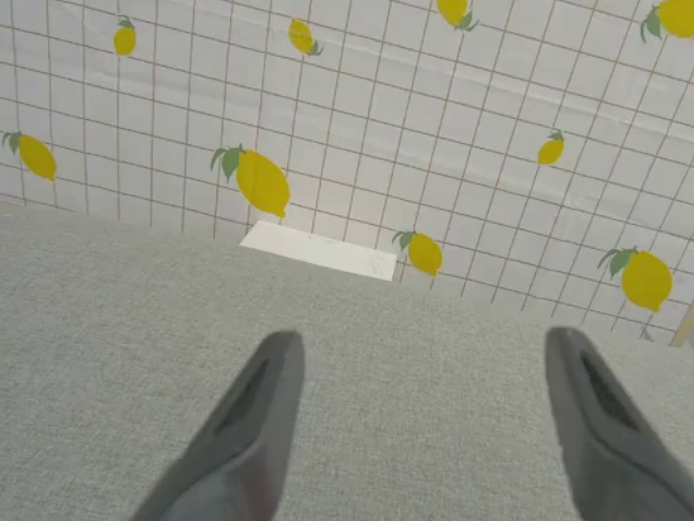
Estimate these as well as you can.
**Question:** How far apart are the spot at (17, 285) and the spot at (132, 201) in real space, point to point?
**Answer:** 65.0 centimeters

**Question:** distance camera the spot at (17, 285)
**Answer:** 34.3 centimeters

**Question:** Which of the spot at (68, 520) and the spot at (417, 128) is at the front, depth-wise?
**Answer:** The spot at (68, 520)

